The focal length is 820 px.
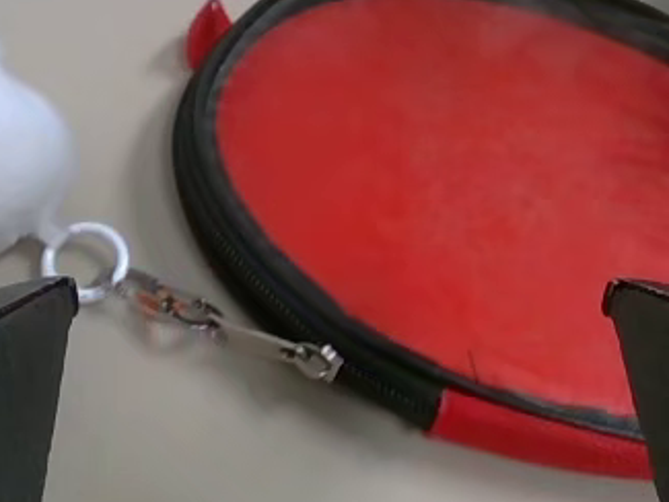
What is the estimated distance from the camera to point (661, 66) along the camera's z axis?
0.263 metres

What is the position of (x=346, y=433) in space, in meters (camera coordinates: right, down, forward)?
(0.002, 0.039, 0.177)

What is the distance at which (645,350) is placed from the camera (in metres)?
0.099

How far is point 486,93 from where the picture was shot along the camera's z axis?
0.247m

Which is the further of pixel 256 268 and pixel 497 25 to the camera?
pixel 497 25

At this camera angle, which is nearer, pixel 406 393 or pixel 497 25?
pixel 406 393

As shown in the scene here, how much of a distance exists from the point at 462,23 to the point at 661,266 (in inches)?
3.92

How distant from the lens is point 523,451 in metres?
0.180

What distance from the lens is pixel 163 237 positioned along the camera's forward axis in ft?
0.663

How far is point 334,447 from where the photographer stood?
174 millimetres

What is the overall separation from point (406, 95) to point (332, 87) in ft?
0.072

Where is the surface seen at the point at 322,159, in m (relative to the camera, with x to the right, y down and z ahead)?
(-0.004, -0.025, 0.219)

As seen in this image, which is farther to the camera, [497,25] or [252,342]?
[497,25]

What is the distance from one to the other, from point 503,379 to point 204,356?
2.64 inches

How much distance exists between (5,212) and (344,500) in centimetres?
10.1

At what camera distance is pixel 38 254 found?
194 mm

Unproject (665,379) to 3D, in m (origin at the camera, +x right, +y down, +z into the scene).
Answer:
(0.037, 0.014, 0.094)

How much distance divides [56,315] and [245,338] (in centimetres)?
9.0

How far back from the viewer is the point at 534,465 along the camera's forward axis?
18.3cm

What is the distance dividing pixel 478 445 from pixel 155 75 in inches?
5.49

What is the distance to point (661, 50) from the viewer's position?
26.6 cm
